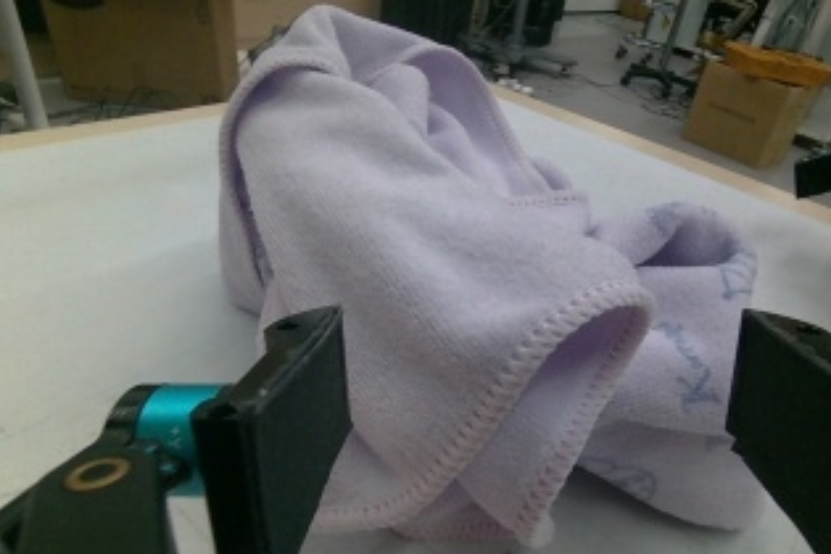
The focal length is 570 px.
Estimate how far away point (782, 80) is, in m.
2.471
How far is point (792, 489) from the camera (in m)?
0.084
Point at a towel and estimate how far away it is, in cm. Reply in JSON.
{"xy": [505, 357], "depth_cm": 10.0}
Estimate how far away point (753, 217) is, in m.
0.404
